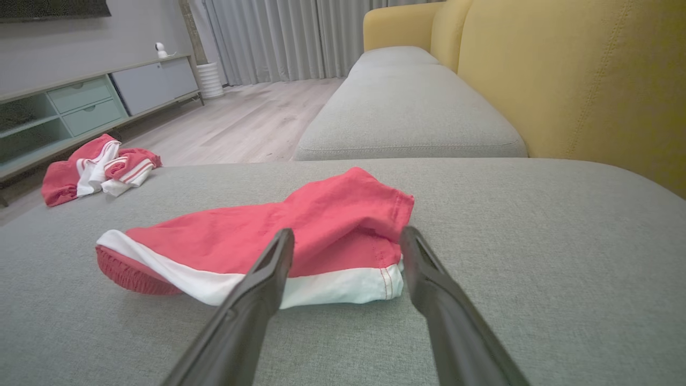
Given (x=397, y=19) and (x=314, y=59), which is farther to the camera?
(x=314, y=59)

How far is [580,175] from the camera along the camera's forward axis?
1.198ft

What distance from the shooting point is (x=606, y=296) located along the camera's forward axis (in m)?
0.203

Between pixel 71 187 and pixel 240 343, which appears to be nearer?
pixel 240 343

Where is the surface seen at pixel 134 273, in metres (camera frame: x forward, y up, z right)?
(0.216, -0.049, -0.174)

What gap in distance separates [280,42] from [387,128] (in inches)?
137.80

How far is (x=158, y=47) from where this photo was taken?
2.390 meters

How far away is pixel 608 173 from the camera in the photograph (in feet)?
1.214

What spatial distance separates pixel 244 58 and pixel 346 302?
13.735 feet

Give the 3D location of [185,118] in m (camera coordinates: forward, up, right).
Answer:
(2.446, 0.898, -1.483)

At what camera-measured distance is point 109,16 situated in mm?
2035

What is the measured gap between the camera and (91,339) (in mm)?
221

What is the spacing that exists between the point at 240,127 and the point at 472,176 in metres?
1.992

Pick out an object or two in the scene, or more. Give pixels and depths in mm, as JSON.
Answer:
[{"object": "low cabinet", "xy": [81, 106], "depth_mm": 1658}]

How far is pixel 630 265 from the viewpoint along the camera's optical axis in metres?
0.225

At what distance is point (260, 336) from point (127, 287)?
217 millimetres

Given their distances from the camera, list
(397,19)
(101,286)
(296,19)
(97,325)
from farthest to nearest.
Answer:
1. (296,19)
2. (397,19)
3. (101,286)
4. (97,325)

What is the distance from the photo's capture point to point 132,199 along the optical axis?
0.408m
